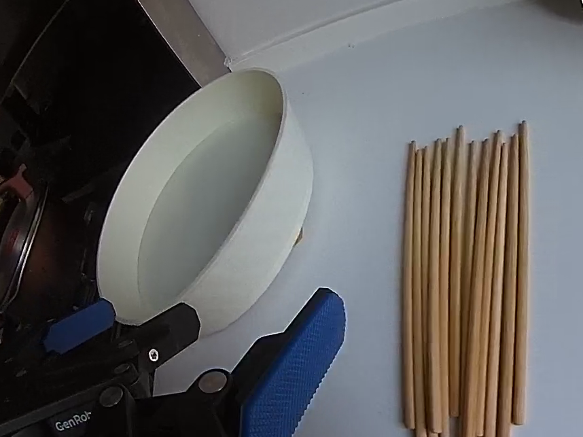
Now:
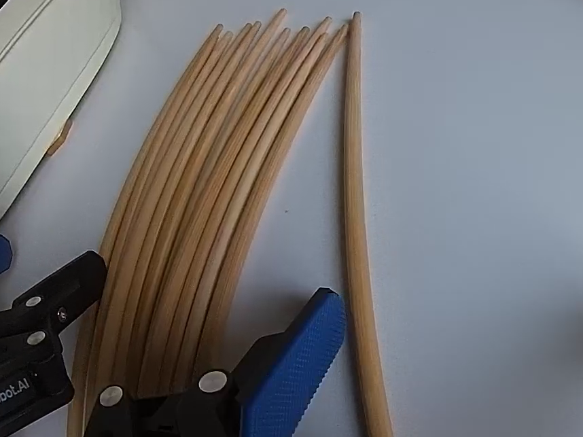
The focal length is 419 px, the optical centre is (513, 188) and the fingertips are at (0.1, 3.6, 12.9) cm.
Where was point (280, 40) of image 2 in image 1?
[472, 150]
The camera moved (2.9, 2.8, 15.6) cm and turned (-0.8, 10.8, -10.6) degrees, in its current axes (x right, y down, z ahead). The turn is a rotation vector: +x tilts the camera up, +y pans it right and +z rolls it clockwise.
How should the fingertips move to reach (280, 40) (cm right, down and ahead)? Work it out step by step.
Match in image 1: (472, 150)
Lens distortion: too large to triangulate
Depth by eye ≈ 18.2 cm
Right of the camera ≈ -12.0 cm
Down from the camera ≈ -7.6 cm
Offset = (right, down, depth) − fingertips = (-12.0, -7.6, 18.2) − (0.1, 3.6, 12.9) = (-12.1, -11.2, 5.3) cm
Is that point where the fingertips would close? no
